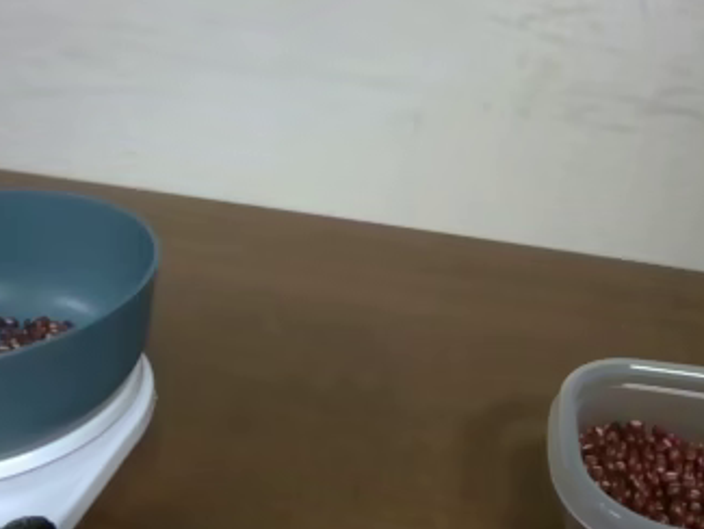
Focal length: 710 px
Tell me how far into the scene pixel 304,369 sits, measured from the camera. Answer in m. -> ~0.44 metres
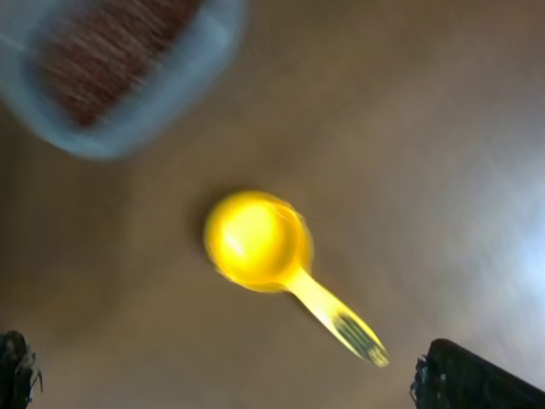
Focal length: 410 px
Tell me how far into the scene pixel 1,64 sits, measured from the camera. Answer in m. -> ~0.26 metres
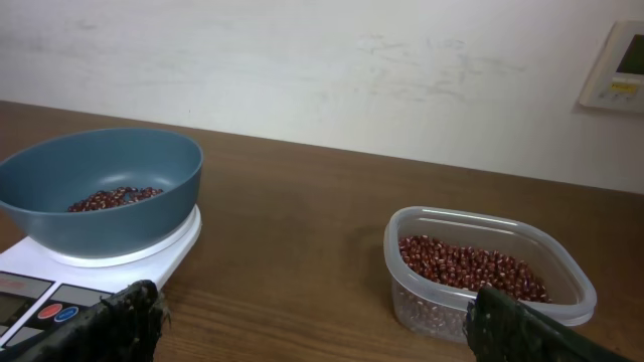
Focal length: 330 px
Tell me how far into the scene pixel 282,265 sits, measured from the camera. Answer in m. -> ~0.35 metres
